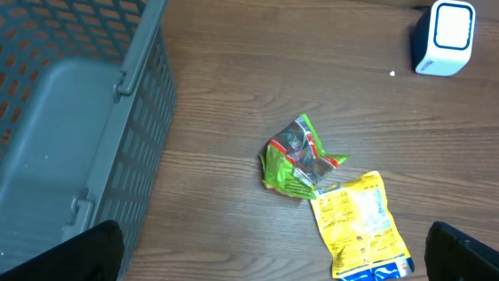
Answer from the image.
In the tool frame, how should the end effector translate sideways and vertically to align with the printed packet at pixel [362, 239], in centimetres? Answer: Right: 15.3 centimetres and down: 29.4 centimetres.
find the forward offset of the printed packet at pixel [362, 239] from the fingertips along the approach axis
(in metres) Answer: 0.282 metres.
